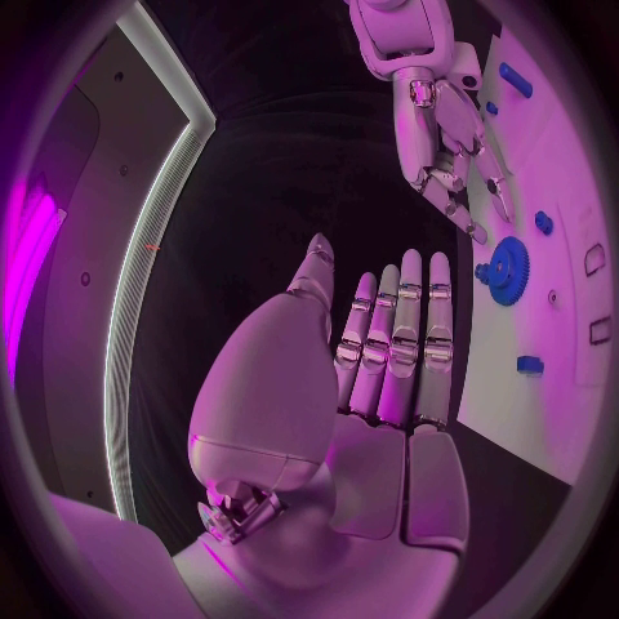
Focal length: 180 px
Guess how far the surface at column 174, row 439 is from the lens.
Approximately 619 millimeters.

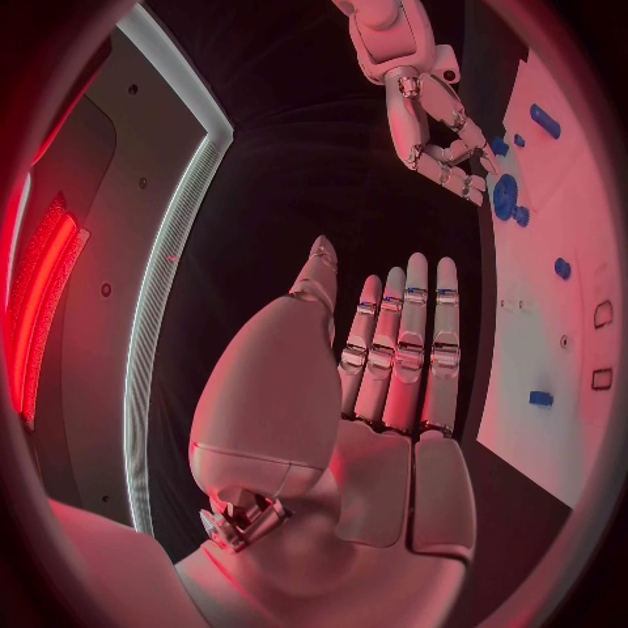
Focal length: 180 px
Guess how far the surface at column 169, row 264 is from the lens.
Approximately 937 millimeters.

